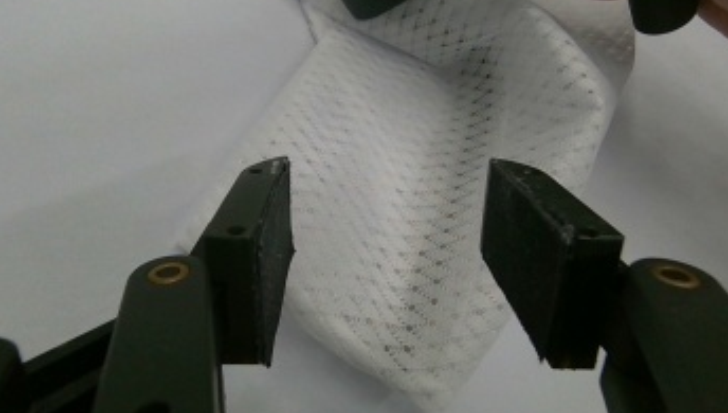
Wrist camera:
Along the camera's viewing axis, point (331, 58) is 19.3 cm out.
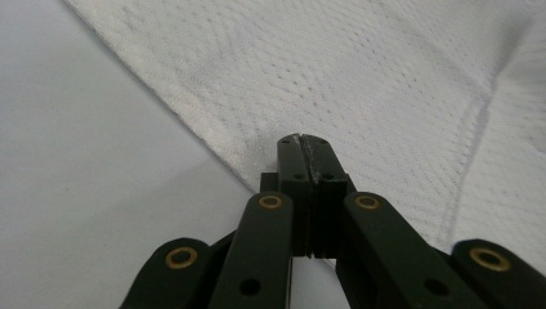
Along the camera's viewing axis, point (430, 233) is 13.5 cm out.
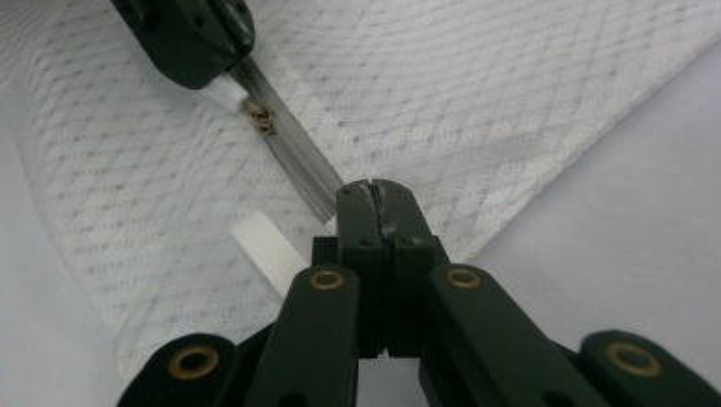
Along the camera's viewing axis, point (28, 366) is 12.1 cm out.
